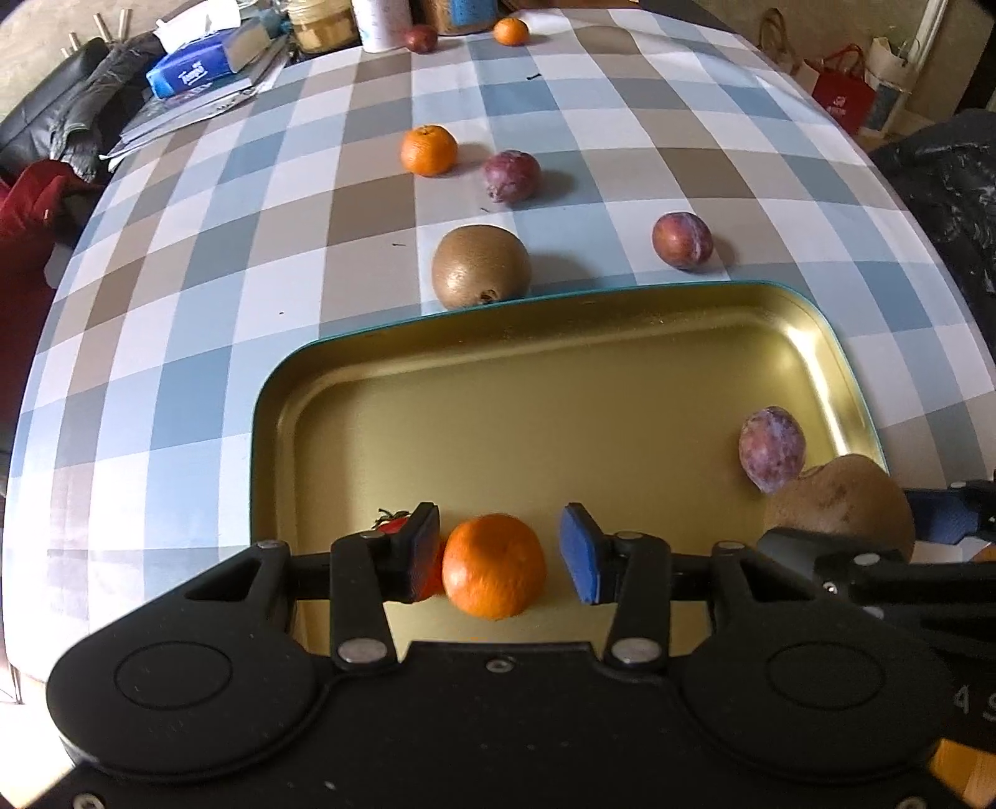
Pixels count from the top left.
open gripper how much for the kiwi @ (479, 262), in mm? 49 mm
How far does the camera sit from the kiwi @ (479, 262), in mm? 215 mm
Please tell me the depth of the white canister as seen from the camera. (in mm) 379 mm
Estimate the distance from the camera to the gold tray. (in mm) 231 mm
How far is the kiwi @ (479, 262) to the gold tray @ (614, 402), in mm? 96 mm
